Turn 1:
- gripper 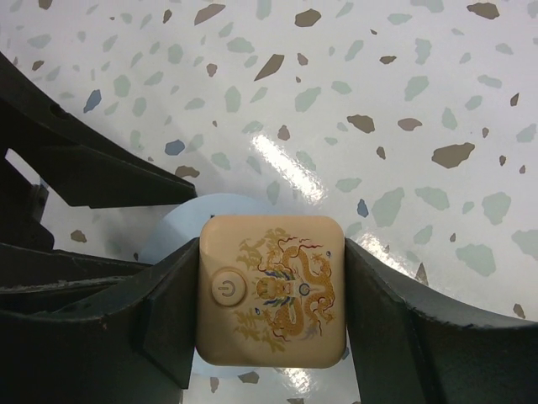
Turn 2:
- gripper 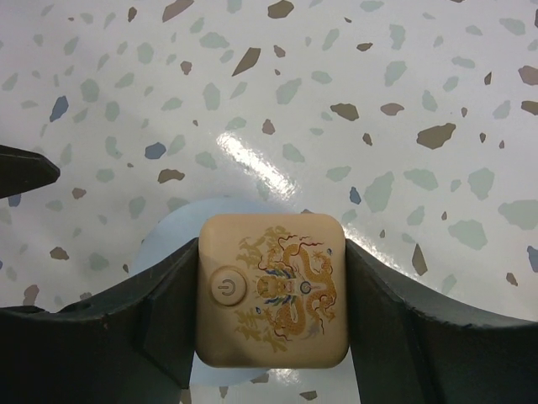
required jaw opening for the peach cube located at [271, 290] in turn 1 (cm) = 5.4
